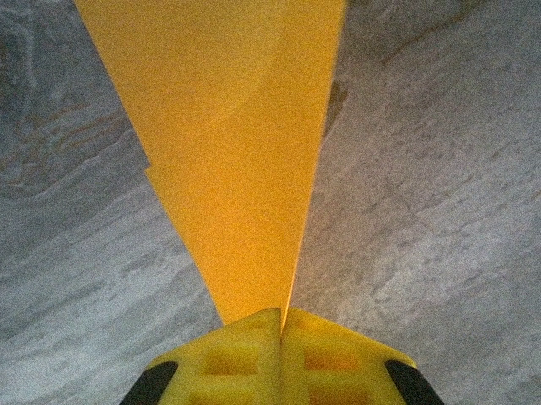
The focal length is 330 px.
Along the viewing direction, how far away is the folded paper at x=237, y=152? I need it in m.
That's 0.103 m.

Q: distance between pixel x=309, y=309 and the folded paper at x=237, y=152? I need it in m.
About 0.054 m.

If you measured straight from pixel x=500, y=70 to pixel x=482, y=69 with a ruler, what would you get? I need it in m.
Around 0.005 m, point to point.

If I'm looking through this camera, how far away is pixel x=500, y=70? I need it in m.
Depth: 0.098 m.

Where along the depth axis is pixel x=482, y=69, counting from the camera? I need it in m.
It's roughly 0.099 m from the lens.

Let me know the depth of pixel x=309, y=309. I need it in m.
Roughly 0.103 m.

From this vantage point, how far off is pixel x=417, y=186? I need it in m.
Depth: 0.100 m.

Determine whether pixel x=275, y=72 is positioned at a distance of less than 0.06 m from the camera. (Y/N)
N

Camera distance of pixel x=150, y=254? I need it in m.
Maybe 0.106 m.

